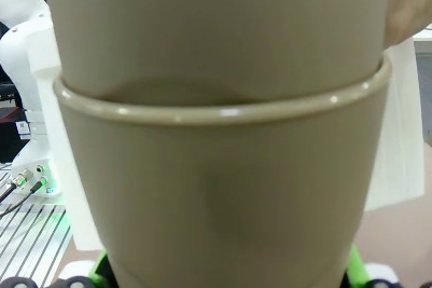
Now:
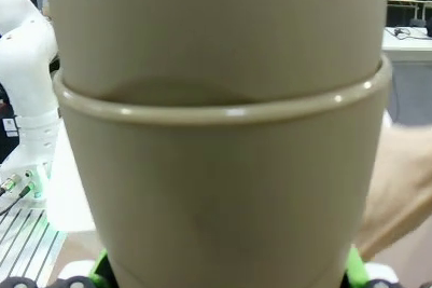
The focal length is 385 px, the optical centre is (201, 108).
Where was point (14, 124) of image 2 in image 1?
[26, 124]
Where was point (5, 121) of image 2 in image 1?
[18, 124]
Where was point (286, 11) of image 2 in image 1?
out of view
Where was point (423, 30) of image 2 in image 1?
out of view
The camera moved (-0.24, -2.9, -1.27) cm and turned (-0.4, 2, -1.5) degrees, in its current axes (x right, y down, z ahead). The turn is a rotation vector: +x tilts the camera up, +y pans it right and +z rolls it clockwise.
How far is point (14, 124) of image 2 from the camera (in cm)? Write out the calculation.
Match in image 1: (26, 124)
Lens distortion: too large to triangulate
Depth ~ 215.9 cm
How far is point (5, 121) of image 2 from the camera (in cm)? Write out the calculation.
Match in image 1: (18, 124)
Lens distortion: too large to triangulate
Depth ~ 214.8 cm
